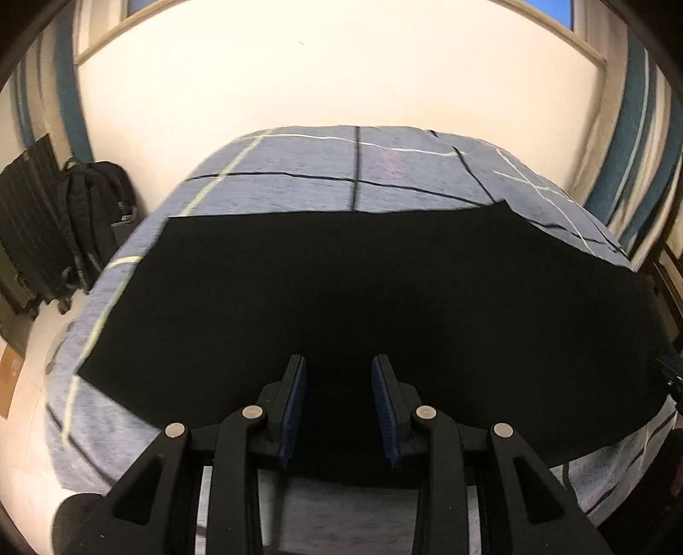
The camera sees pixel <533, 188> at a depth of 0.331 m.
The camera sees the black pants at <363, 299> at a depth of 0.153 m.
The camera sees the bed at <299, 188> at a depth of 0.246 m.
